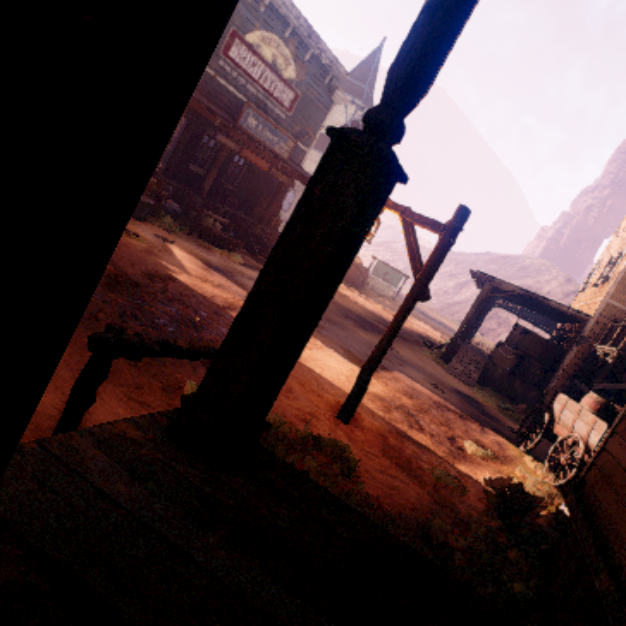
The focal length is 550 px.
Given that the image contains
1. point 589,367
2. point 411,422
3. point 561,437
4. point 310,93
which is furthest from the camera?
point 310,93

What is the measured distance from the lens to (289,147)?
22.4 metres

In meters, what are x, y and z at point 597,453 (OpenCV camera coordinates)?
(3.25, 1.61, 6.01)

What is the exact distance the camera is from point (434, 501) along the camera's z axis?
21.7 feet

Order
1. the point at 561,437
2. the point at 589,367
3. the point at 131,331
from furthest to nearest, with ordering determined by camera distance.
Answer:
the point at 589,367, the point at 561,437, the point at 131,331

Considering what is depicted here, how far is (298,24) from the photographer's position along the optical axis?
2195 centimetres

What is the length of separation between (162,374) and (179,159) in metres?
16.7

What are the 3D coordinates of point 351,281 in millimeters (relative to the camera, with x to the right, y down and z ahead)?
(2350, -1905, 33191)

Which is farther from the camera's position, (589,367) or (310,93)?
(310,93)

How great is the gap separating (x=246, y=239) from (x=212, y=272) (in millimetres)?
8397

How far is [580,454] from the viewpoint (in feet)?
33.5

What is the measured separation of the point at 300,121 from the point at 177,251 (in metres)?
14.0

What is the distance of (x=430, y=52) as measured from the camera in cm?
244

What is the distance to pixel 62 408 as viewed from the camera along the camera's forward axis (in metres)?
4.48

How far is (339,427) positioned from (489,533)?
7.68 ft

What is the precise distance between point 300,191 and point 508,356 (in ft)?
111

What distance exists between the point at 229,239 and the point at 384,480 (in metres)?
12.6

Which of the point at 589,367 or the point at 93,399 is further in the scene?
the point at 589,367

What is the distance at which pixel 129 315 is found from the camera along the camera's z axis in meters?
7.42

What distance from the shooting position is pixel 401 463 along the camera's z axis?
727cm

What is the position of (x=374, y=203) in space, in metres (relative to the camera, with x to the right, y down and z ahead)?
(0.29, -0.51, 2.56)

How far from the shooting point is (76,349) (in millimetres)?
5600

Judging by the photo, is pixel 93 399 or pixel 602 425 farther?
pixel 602 425
